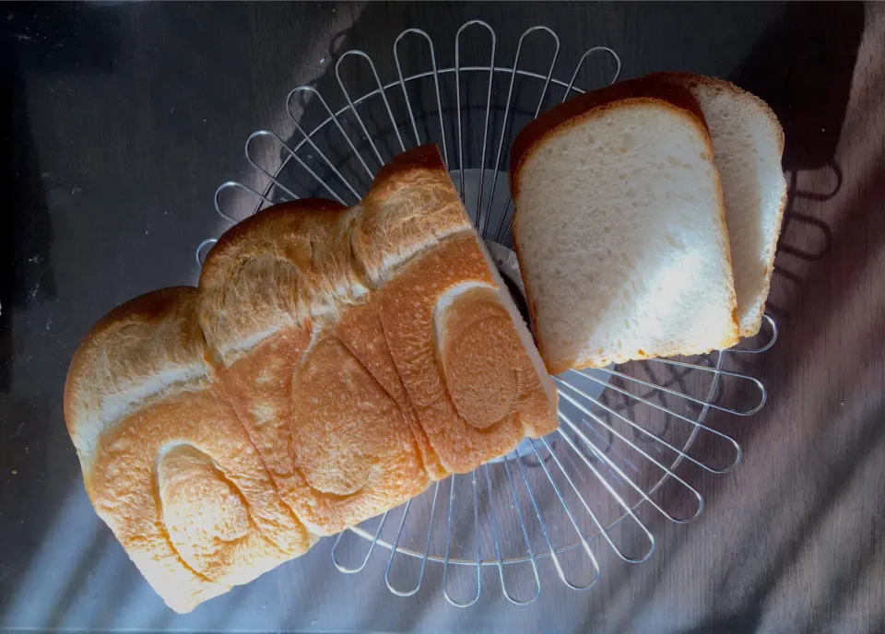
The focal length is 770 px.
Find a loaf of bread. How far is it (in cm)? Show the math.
Pixel: (300, 382)
Edges: (94, 504), (496, 272)
Size in pixels = √((496 − 94)² + (504 − 272)²) = 464 px
Physical size ≈ 19.0 cm
Depth = focal length × physical size ÷ size in pixels = 770 × 19.0 ÷ 464 = 31.5 cm
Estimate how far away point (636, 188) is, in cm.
35.9
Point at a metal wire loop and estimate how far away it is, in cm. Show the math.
Pixel: (507, 119)
Edges: (481, 233), (544, 27)
Size in pixels = √((544 − 481)² + (233 − 27)²) = 215 px
Physical size ≈ 11.1 cm
Depth = focal length × physical size ÷ size in pixels = 770 × 11.1 ÷ 215 = 39.8 cm
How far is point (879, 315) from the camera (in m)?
0.415
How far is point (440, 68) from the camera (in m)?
0.414
